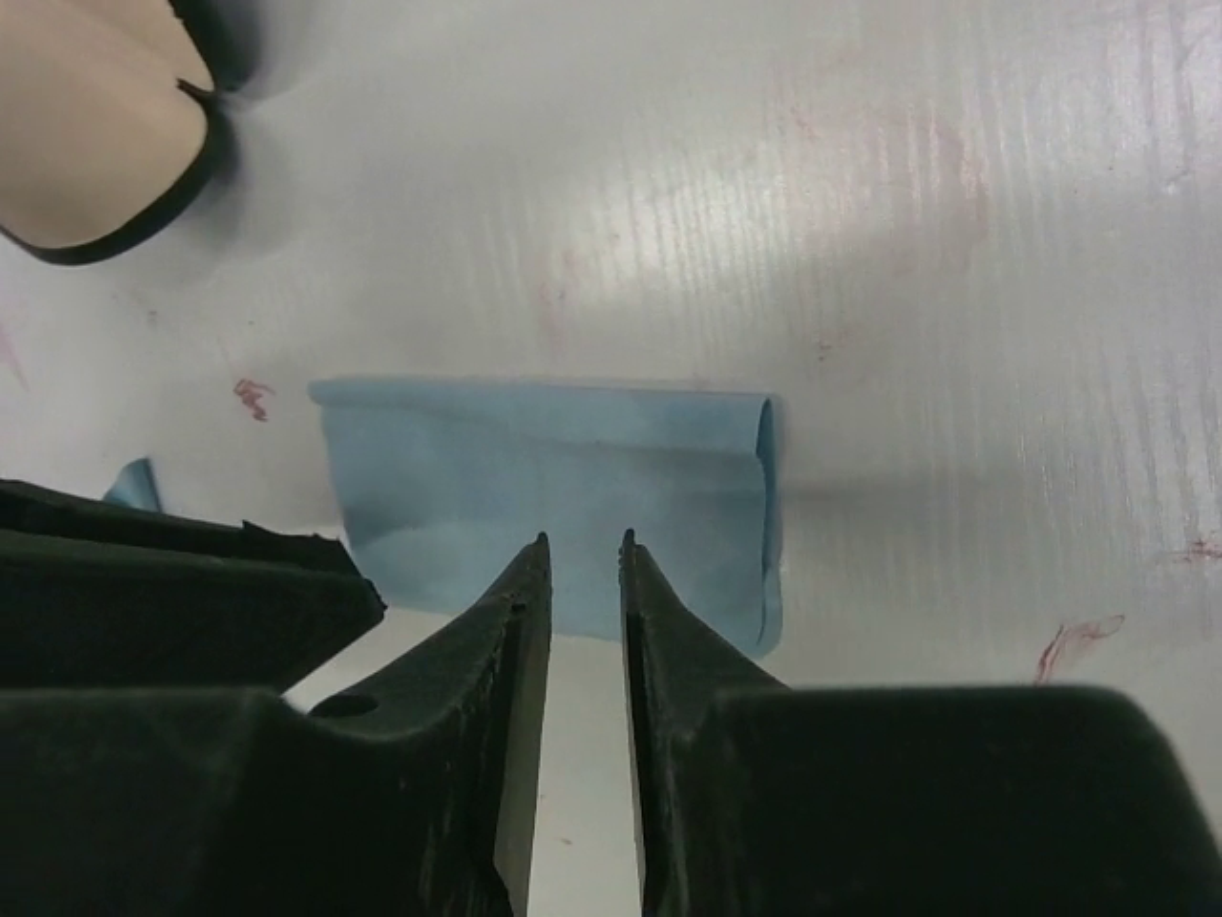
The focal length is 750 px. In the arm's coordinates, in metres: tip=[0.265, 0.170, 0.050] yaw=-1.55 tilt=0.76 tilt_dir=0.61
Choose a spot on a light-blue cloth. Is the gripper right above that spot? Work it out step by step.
Light-blue cloth: pixel (451, 472)
Where the gripper would land: (662, 508)
Offset right in the image ≈ -0.063 m
Offset up in the image ≈ 0.002 m
Image right, in the arm's axes = (cos(yaw), sin(yaw)) = (cos(-1.55), sin(-1.55)) = (0.021, -1.000)
Image up, in the arm's axes = (-sin(yaw), cos(yaw)) = (1.000, 0.021)
Move = offset right × image right + offset up × image up = -0.063 × (0.021, -1.000) + 0.002 × (1.000, 0.021) = (0.001, 0.063) m
Target = tip + move = (0.265, 0.170) + (0.001, 0.063) = (0.266, 0.233) m
Distance to move = √(0.001² + 0.063²) = 0.063 m
Lined up (within 0.02 m)? 0.063 ≥ 0.02, so no
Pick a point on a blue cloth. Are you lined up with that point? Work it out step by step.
Blue cloth: pixel (134, 488)
Where the gripper would land: (662, 508)
Offset right in the image ≈ -0.207 m
Offset up in the image ≈ -0.019 m (measured parallel to the ground, though from here the point appears above the landing spot)
Image right, in the arm's axes = (cos(yaw), sin(yaw)) = (cos(-1.55), sin(-1.55)) = (0.021, -1.000)
Image up, in the arm's axes = (-sin(yaw), cos(yaw)) = (1.000, 0.021)
Move = offset right × image right + offset up × image up = -0.207 × (0.021, -1.000) + (-0.019) × (1.000, 0.021) = (-0.023, 0.207) m
Target = tip + move = (0.265, 0.170) + (-0.023, 0.207) = (0.242, 0.377) m
Distance to move = √((-0.023)² + 0.207²) = 0.208 m
Lined up (within 0.02 m)? 0.208 ≥ 0.02, so no
